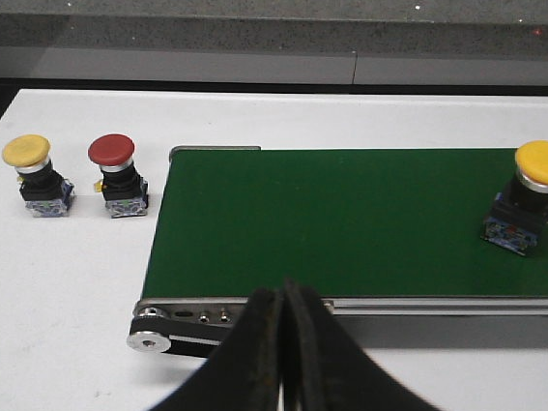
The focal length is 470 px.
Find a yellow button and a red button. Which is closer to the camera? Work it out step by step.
Yellow button: at (544, 161), depth: about 31.1 cm
Red button: at (112, 149), depth: about 40.7 cm
Comparison: 31.1 < 40.7
Closer: yellow button
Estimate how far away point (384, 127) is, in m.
0.548
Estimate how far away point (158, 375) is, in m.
0.352
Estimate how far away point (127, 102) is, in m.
0.574
